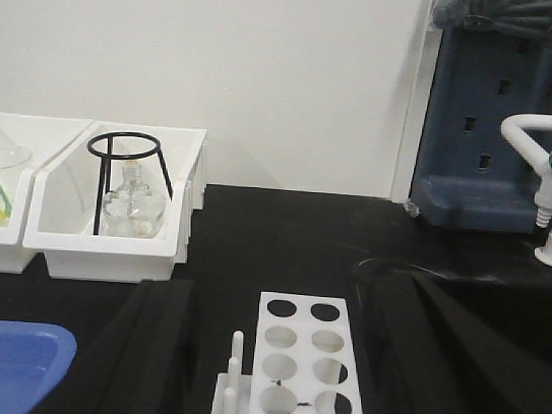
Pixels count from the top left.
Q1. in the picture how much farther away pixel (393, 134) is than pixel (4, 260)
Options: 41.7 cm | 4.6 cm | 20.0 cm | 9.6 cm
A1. 20.0 cm

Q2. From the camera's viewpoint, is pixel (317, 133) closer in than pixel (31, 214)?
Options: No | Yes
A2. No

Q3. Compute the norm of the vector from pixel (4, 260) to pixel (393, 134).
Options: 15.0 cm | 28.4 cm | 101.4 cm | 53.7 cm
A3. 53.7 cm

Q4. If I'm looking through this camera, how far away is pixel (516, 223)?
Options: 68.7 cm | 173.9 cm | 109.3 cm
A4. 68.7 cm

